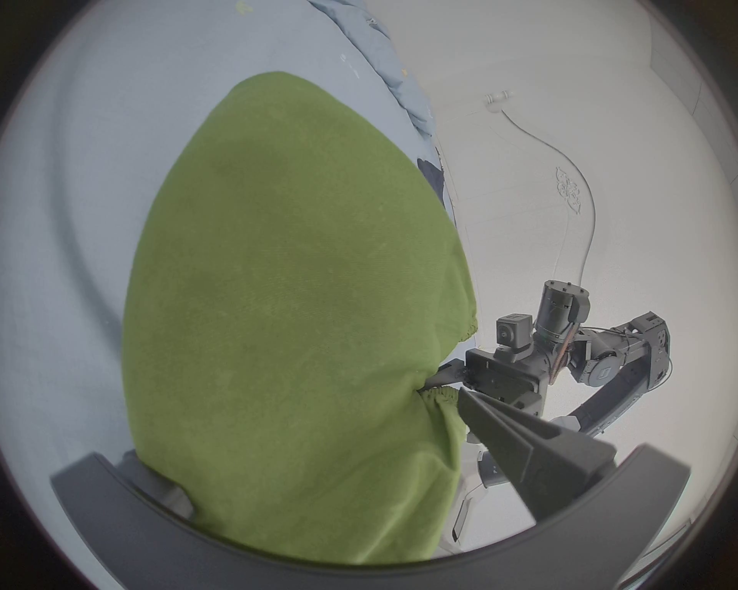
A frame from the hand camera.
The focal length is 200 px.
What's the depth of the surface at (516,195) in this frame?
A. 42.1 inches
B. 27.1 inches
B
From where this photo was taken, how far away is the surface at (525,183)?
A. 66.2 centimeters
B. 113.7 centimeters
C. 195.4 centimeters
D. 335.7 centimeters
A
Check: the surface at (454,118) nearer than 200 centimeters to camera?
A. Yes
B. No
A
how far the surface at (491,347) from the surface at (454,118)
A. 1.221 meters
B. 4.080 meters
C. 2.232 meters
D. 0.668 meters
A
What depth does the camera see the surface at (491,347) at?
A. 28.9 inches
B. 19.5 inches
A
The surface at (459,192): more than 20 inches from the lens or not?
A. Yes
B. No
A
